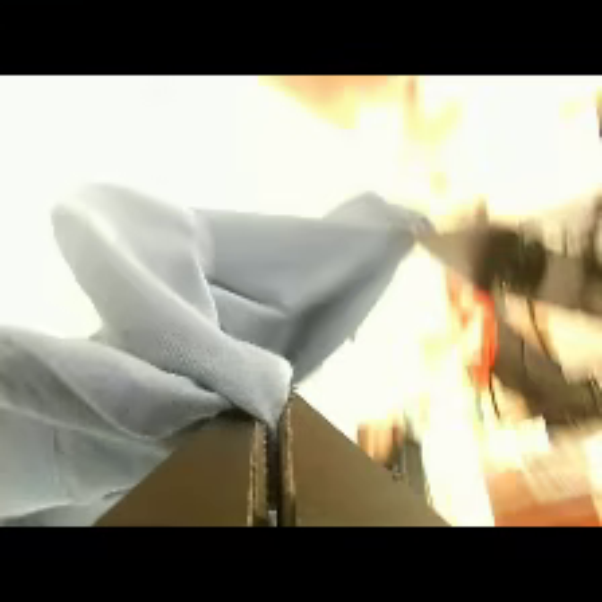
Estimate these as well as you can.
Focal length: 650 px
Q1. Please verify whether the lens is less than 0.6m from point (x=33, y=235). Reply YES or NO.
A1. YES

Q2. What depth does the camera see point (x=221, y=141) at?
A2. 0.767m

Q3. Please identify which of point (x=149, y=138) and point (x=44, y=200) is nearest the camera.
A3. point (x=44, y=200)

Q4. What's the distance to point (x=208, y=124) from the camera position?
A4. 0.750m

Q5. Camera-to-point (x=90, y=116) range?
A5. 0.581m

Q6. If I'm looking through this camera, how far away is point (x=146, y=146)?
A6. 0.642m

Q7. Straight-line distance, point (x=149, y=138) to point (x=90, y=116)?
A7. 0.079m

